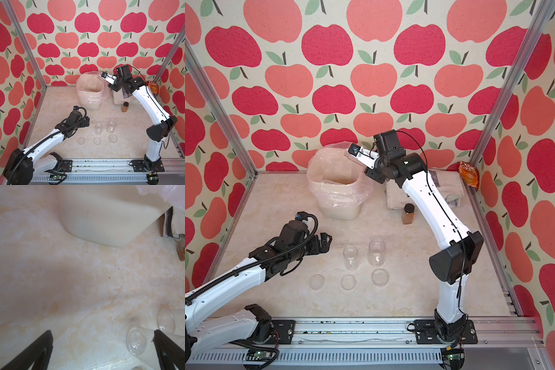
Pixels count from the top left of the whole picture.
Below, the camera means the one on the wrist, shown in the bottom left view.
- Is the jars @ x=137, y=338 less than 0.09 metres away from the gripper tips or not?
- No
